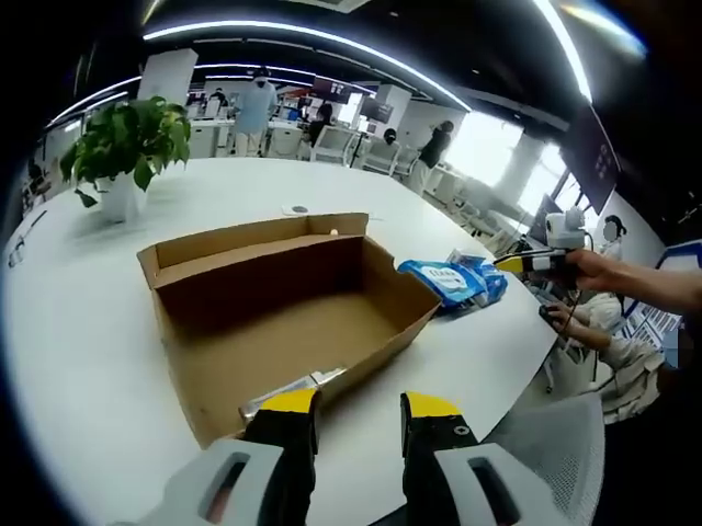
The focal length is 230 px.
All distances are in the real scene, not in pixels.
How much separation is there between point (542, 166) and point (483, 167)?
4.224ft

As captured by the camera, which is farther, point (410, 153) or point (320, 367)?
point (410, 153)

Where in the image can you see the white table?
(77, 329)

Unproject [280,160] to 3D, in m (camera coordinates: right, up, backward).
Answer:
(-0.365, 0.565, -0.890)

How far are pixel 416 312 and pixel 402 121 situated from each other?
6402mm

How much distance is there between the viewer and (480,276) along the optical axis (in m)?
0.476

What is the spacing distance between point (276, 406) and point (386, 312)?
0.275 m

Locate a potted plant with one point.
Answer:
(126, 143)

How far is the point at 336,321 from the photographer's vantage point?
1.031 feet

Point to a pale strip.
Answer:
[290, 388]

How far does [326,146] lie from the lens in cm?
233.4

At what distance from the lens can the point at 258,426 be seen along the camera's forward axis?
0.210ft

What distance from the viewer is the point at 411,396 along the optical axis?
98mm

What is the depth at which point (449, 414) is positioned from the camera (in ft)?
0.255

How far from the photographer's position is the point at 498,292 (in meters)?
0.489

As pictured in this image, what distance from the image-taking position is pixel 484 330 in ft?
1.345

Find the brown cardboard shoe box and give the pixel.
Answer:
(286, 318)

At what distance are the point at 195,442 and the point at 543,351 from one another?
2.205ft

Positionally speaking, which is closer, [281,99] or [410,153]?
[410,153]

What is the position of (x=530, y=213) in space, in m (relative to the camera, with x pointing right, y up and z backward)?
(3.110, 1.330, -3.263)

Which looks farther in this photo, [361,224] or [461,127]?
[461,127]
